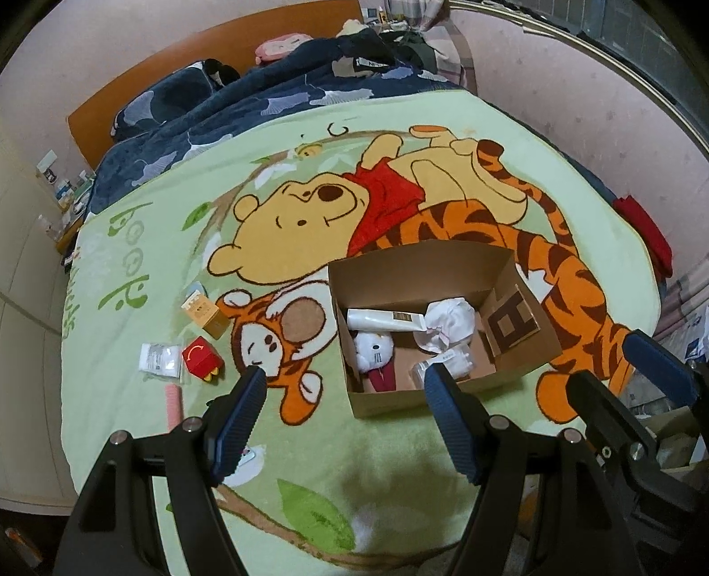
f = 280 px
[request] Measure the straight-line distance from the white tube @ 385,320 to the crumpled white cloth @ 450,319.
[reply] 9.1 centimeters
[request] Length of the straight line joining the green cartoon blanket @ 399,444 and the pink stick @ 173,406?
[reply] 36.4 centimeters
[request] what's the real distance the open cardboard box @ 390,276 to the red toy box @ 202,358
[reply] 30.8 centimeters
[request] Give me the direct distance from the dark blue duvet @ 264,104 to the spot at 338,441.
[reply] 113.6 centimeters
